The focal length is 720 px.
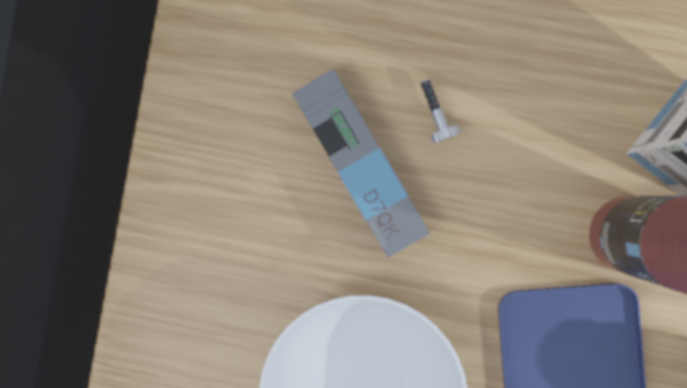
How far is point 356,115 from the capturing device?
26.99 inches

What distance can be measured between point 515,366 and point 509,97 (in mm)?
266

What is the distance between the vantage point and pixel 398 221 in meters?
0.682

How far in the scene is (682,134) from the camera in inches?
22.86

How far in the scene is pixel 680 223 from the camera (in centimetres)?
50.7

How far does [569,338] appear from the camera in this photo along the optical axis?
0.705 m

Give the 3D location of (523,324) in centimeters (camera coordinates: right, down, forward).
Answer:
(17.7, 12.9, 70.8)

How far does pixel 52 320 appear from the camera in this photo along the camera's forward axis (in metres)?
0.789

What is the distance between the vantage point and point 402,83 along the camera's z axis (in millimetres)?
721

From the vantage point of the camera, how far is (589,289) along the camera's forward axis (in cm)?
70.3

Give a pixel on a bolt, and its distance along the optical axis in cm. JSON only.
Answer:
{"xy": [437, 114], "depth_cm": 69.8}

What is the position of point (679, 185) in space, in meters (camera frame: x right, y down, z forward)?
(0.313, -0.008, 0.672)
